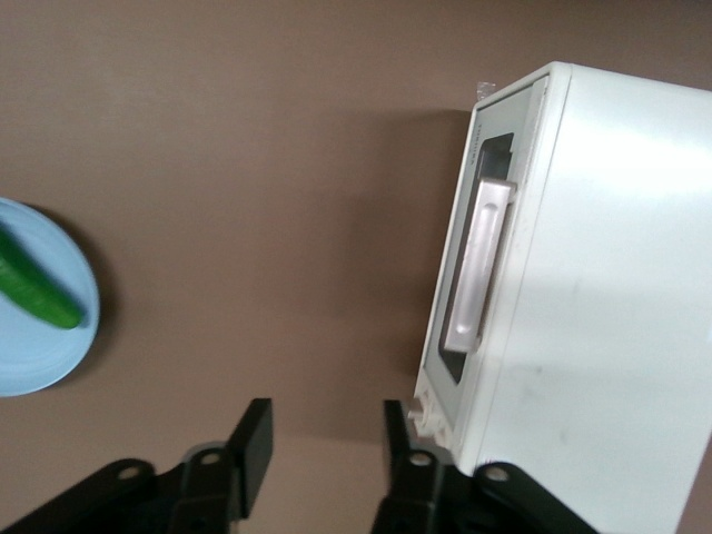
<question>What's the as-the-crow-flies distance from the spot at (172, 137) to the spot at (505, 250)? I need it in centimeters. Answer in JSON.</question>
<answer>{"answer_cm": 37.2}</answer>
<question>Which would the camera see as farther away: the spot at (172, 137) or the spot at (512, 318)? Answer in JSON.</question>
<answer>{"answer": "spot at (172, 137)"}</answer>
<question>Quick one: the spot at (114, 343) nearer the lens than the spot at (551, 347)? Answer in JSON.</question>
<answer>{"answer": false}</answer>
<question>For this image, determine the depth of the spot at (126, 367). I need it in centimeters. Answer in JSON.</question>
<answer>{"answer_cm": 51.8}</answer>
